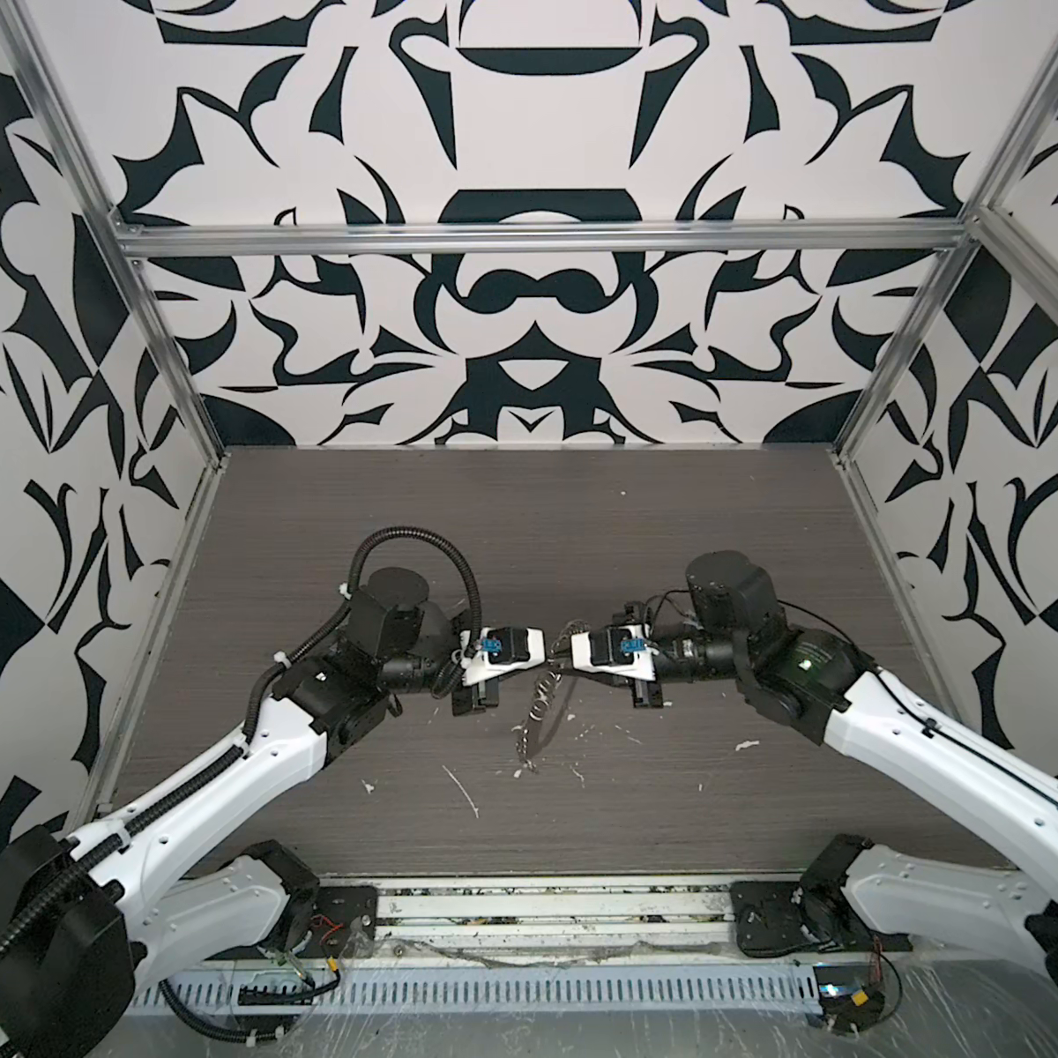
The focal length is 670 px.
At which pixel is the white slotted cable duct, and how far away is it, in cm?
(488, 989), 71.7 cm
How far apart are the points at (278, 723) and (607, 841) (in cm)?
47.1
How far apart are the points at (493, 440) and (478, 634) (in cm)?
70.7
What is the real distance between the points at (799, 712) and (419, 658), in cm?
34.0
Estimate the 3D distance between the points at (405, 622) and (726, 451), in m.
0.858
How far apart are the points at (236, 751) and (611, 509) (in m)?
0.795
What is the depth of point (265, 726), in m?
0.531
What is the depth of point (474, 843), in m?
0.816
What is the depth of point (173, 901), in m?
0.531
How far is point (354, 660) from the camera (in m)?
0.606
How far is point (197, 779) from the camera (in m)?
0.472
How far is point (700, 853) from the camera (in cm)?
80.7
